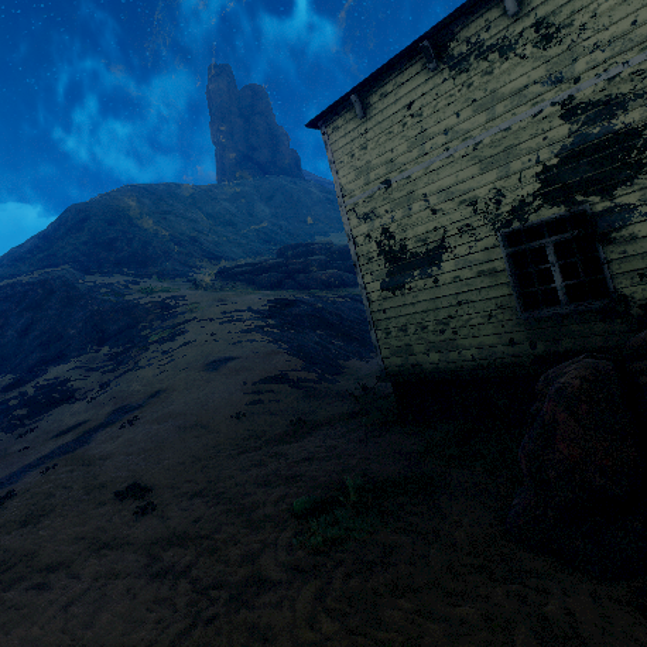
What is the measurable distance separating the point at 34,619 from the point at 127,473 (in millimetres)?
5013

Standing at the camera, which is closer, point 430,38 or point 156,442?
point 430,38

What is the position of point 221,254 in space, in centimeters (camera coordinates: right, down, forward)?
(-1076, -721, 4570)

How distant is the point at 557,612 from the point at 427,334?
5.97m

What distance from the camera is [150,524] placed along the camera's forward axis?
7.27 m

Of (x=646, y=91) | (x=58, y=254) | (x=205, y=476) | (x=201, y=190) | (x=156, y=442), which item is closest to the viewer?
(x=646, y=91)

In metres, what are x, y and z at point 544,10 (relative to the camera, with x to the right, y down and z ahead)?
(3.31, -4.75, 6.88)

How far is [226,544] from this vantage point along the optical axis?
20.0 ft

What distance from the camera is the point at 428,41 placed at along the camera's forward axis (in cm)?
808

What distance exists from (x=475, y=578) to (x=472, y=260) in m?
5.48

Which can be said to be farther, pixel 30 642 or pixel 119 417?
pixel 119 417

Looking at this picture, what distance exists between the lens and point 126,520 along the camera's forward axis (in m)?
7.62

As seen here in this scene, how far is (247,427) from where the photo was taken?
12345 mm

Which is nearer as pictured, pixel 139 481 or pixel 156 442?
pixel 139 481

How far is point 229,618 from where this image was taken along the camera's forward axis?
453cm

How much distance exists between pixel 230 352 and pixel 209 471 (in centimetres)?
951

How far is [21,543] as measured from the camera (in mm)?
7361

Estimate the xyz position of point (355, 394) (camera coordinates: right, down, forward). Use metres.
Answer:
(0.92, 2.18, 14.54)

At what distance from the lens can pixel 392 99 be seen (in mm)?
8969

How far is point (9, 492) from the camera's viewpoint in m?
10.4

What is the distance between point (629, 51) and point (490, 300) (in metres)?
4.03

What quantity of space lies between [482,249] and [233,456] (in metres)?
6.76

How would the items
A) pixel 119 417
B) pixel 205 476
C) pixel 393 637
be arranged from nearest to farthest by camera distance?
pixel 393 637, pixel 205 476, pixel 119 417
